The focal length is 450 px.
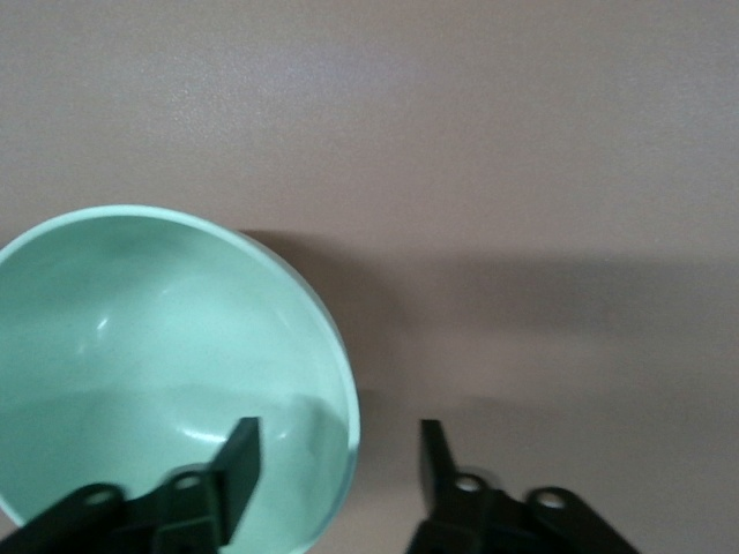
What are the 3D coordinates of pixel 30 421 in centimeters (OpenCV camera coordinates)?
(-12.9, 5.4, 16.7)

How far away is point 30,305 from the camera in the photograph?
0.514 ft

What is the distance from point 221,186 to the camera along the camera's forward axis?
7.13 inches

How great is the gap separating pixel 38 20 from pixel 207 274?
0.118m

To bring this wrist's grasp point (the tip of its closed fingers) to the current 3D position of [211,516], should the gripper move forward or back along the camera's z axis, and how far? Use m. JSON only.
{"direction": "back", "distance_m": 0.064}

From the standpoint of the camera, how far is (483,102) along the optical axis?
6.56 inches

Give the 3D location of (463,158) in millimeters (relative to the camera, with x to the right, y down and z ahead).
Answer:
(35, -46, 171)

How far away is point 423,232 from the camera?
0.178 metres

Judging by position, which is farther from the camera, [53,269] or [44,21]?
[44,21]

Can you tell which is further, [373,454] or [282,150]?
[373,454]

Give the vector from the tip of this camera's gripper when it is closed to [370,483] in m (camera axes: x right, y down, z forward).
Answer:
(0.010, 0.033, 0.038)

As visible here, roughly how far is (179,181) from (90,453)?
0.116 m

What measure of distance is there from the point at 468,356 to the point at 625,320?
6.4 cm

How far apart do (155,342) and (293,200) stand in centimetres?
8.6

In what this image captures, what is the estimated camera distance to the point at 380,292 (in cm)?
18.4

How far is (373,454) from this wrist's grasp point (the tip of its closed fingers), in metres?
0.041

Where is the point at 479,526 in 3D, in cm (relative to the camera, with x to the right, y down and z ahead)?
(2.3, 5.3, 9.5)

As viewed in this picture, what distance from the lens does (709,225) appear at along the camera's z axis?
6.63 inches

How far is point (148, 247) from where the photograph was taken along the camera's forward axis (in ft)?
0.541

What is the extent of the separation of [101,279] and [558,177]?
0.583 ft

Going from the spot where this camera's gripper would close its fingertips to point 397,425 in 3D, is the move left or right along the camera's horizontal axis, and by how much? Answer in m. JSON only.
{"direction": "right", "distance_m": 0.022}

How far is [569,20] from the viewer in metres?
0.159

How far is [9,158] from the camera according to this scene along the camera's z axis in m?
0.186

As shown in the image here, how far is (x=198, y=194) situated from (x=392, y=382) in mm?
113

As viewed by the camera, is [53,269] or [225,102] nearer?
[53,269]
